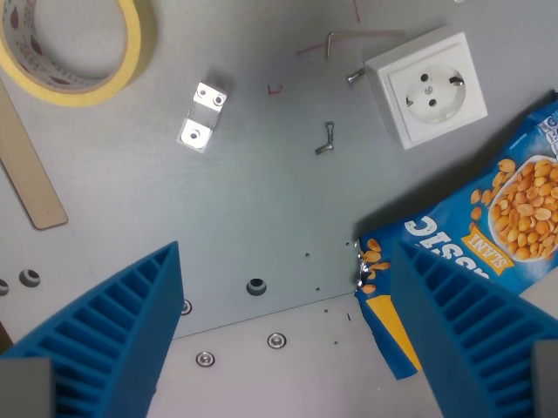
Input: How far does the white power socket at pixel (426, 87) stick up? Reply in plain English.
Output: It's 4.8 centimetres tall.
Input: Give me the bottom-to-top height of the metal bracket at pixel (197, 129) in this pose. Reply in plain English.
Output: I'd say 2.9 centimetres.
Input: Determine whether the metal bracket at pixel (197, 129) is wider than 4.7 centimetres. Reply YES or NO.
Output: NO
